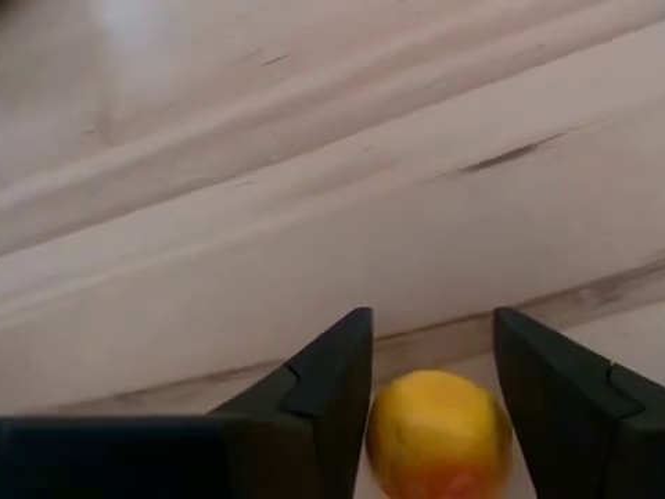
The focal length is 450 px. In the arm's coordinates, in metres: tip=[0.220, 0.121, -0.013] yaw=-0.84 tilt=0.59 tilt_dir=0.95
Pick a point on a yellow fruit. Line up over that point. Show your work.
Yellow fruit: pixel (438, 433)
Spot straight below the gripper: (436, 332)
Error right in the picture ≈ 0.001 m
Error up in the picture ≈ -0.020 m
Picture right, in the arm's axes = (cos(yaw), sin(yaw)) = (cos(-0.84), sin(-0.84)) = (0.667, -0.745)
Picture up, in the arm's axes = (-sin(yaw), cos(yaw)) = (0.745, 0.667)
Move = error right · picture right + error up · picture up = 0.001 · (0.667, -0.745) + (-0.020) · (0.745, 0.667) = (-0.014, -0.014) m
Target = tip + move = (0.220, 0.121) + (-0.014, -0.014) = (0.206, 0.107) m
Length of the move = √((-0.014)² + (-0.014)²) = 0.01980 m
Already lined up (within 0.02 m)? 0.01980 < 0.02, so yes
